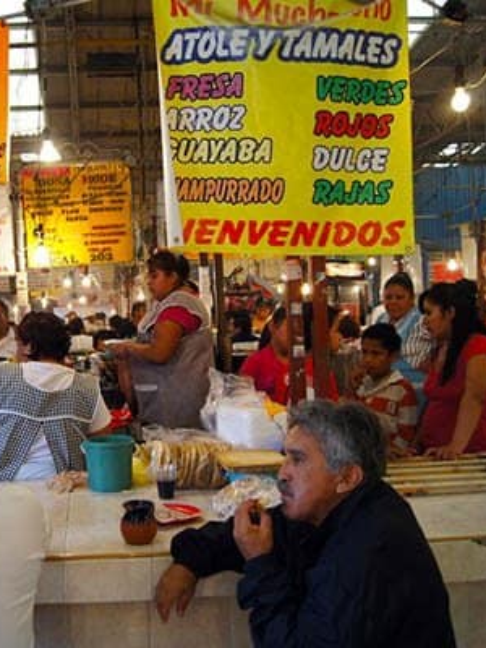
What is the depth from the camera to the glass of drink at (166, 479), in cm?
319.5
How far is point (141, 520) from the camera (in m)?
2.68
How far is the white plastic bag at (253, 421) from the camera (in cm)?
352.9
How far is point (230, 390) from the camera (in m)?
4.30
